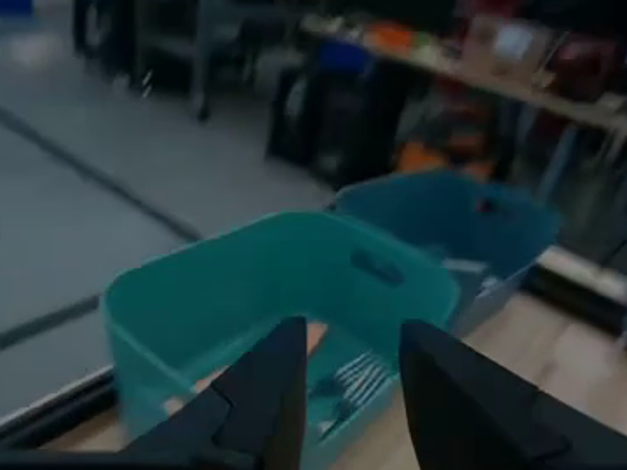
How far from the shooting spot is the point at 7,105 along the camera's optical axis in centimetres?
328.0

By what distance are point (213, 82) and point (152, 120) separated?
102.8 cm

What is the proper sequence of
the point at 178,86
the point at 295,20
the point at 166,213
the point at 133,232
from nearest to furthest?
the point at 133,232 < the point at 166,213 < the point at 295,20 < the point at 178,86

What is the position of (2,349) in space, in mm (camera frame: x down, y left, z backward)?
(331, 902, -1613)

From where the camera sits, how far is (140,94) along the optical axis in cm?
392.2

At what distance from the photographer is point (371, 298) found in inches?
21.91

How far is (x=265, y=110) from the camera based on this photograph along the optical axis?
4.169 meters

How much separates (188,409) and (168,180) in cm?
285.6

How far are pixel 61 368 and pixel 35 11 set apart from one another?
470.9cm

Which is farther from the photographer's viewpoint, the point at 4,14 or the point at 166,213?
the point at 4,14

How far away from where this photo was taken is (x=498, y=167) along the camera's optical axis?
2.872 meters

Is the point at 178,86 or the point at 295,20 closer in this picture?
the point at 295,20

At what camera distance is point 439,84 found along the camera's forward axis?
10.538ft

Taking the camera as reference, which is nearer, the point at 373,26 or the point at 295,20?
the point at 373,26

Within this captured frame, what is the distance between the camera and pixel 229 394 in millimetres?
72

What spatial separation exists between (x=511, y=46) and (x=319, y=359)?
2487 millimetres

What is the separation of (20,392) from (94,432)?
125.5 cm

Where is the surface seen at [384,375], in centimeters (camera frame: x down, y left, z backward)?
(13.6, -6.8, -54.2)

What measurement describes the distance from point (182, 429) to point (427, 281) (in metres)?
0.471

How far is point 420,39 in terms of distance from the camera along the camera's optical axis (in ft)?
10.745

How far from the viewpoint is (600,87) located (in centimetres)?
273.5

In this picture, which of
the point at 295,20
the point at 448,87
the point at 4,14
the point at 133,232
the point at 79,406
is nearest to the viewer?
the point at 79,406

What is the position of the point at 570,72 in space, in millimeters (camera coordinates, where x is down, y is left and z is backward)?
(-781, -1232, -2721)
